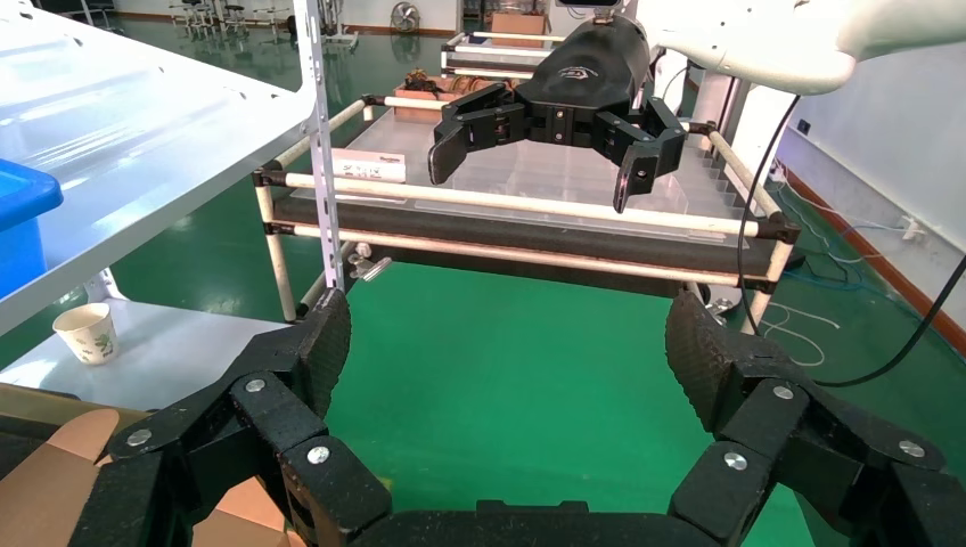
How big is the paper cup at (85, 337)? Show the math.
Actual size ≈ 9.4 cm
Endpoints: (78, 307), (92, 363)
Size in the image = √((92 - 78)² + (363 - 307)²) = 58 px
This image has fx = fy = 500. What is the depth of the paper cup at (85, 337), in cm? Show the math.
Distance = focal length × actual size / size in the image = 500 × 9.4 / 58 = 81.0 cm
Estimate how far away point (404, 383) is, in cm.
64.5
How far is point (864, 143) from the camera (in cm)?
256.0
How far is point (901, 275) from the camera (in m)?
2.22
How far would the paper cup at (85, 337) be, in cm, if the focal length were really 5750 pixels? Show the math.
Distance = focal length × actual size / size in the image = 5750 × 9.4 / 58 = 931.9 cm
